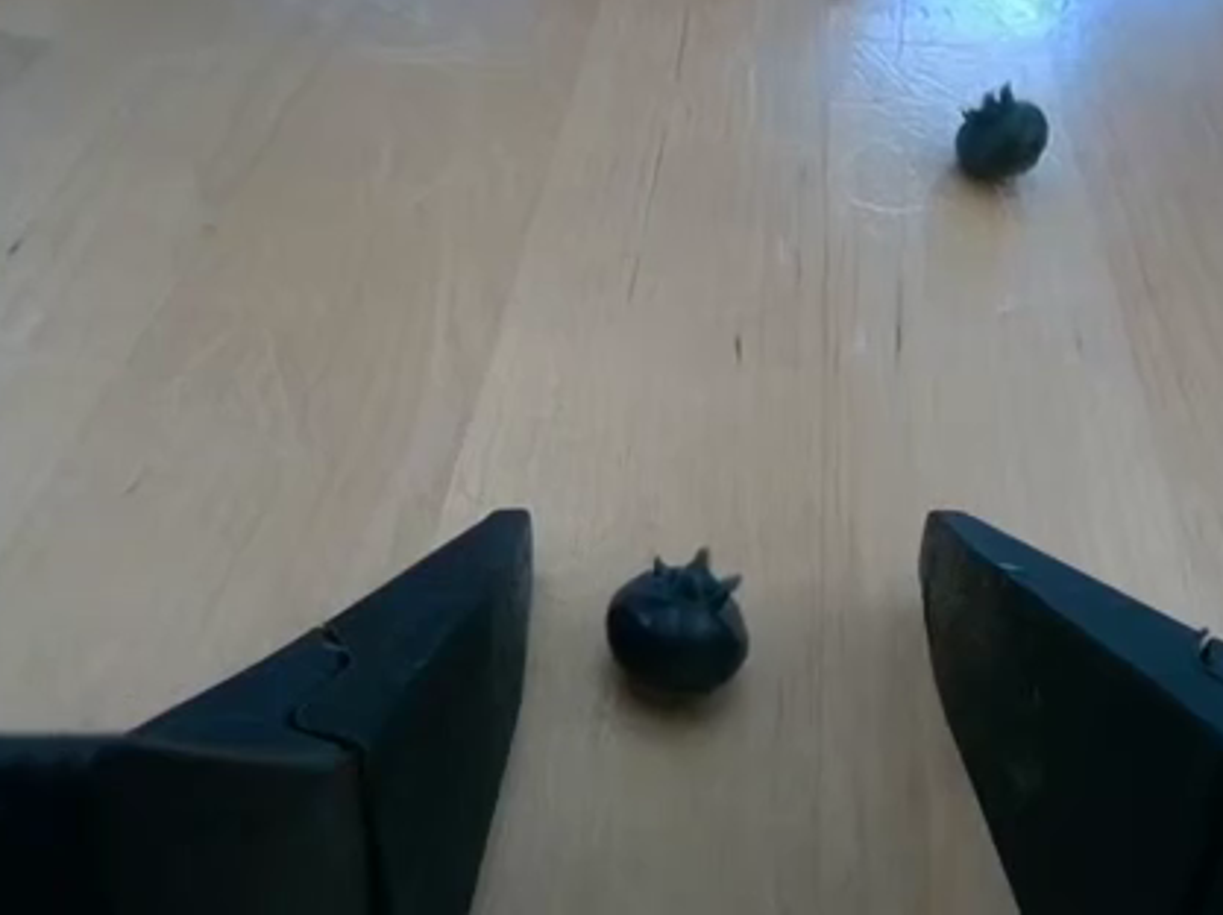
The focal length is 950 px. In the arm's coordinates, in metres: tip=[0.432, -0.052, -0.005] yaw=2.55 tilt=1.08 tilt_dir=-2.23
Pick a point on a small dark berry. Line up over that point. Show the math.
Small dark berry: pixel (678, 629)
Going straight down, the gripper lands at: (711, 563)
Error right in the image: about -0.005 m
Error up in the image: about -0.011 m
Image right, in the arm's axes = (cos(yaw), sin(yaw)) = (cos(2.55), sin(2.55)) = (-0.830, 0.558)
Image up, in the arm's axes = (-sin(yaw), cos(yaw)) = (-0.558, -0.830)
Move = error right * image right + error up * image up = -0.005 * (-0.830, 0.558) + (-0.011) * (-0.558, -0.830) = (0.010, 0.006) m
Goal = tip + move = (0.432, -0.052) + (0.010, 0.006) = (0.442, -0.046) m
Length of the move = sqrt(0.010^2 + 0.006^2) = 0.012 m
Lined up already (within 0.02 m)? 0.012 < 0.02, so yes
